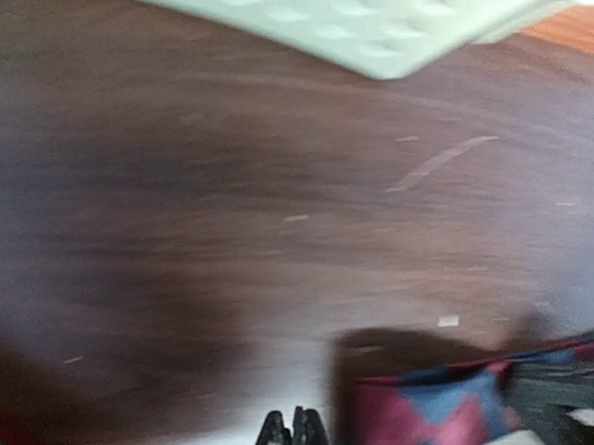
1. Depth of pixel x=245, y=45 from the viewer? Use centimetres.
12.1 cm from the camera.
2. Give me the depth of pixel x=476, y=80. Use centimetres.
About 14.9 cm from the camera.
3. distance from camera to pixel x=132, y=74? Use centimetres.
About 11.1 cm.
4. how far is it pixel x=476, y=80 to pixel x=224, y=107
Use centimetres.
Roughly 10.6 cm.
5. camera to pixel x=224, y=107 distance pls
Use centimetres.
Roughly 11.9 cm from the viewpoint.
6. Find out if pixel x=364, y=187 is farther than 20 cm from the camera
Nope
